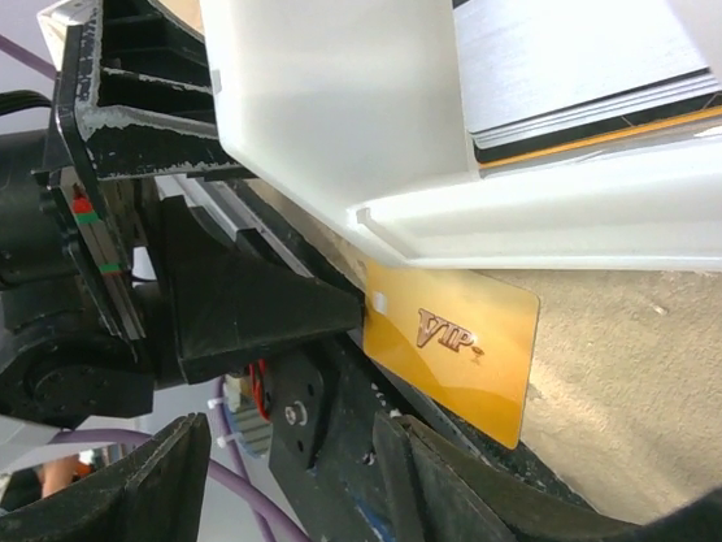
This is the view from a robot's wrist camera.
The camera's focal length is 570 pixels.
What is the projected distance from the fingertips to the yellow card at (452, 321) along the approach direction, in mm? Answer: Approx. 59 millimeters.
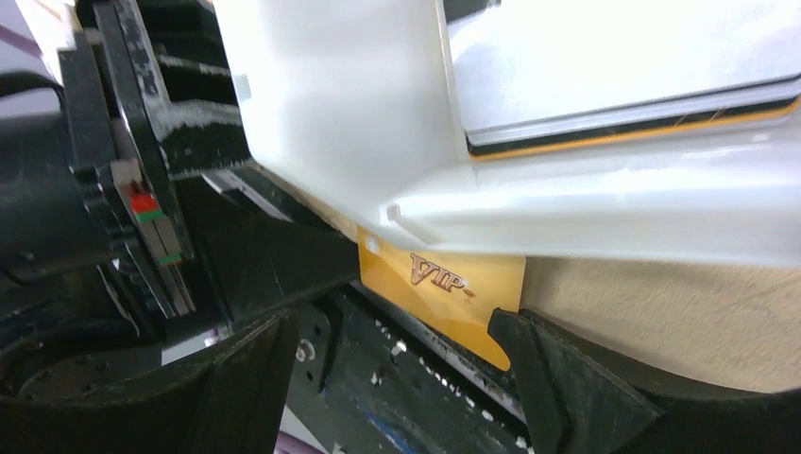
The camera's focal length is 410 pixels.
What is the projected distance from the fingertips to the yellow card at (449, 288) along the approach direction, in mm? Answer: Approx. 25 millimeters.
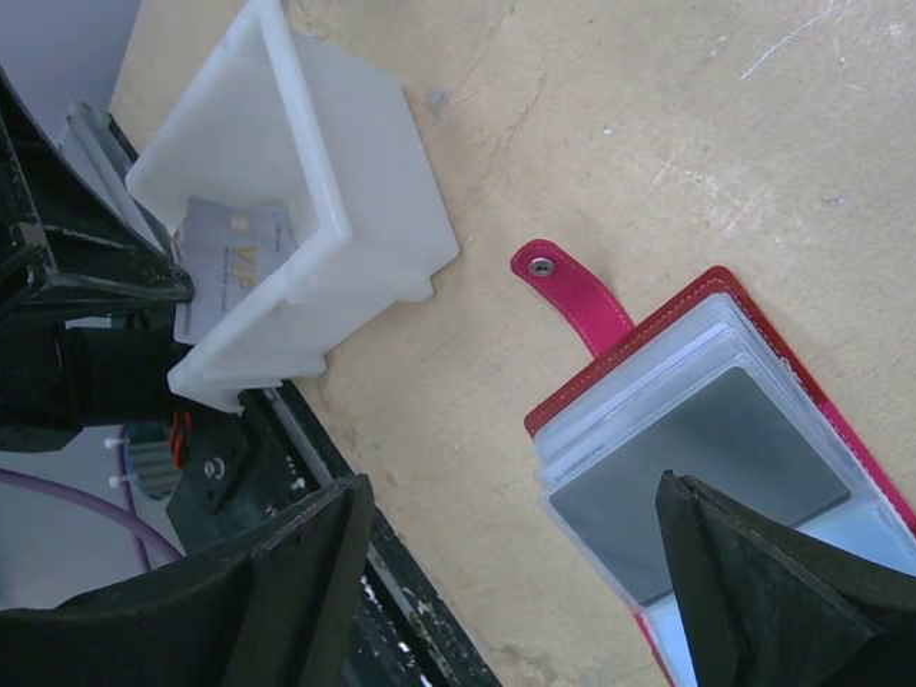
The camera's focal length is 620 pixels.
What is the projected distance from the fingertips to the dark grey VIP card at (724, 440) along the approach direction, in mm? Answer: Approx. 42 millimeters.
